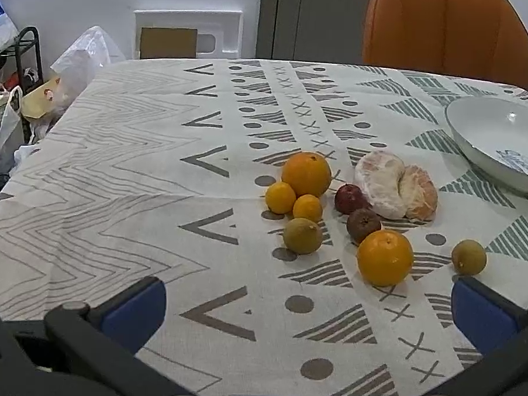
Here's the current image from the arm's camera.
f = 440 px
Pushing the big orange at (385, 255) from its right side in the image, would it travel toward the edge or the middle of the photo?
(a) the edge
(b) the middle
b
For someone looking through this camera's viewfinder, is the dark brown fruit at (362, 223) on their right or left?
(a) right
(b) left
a
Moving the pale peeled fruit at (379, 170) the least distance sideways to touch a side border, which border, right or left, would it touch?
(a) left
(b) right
b
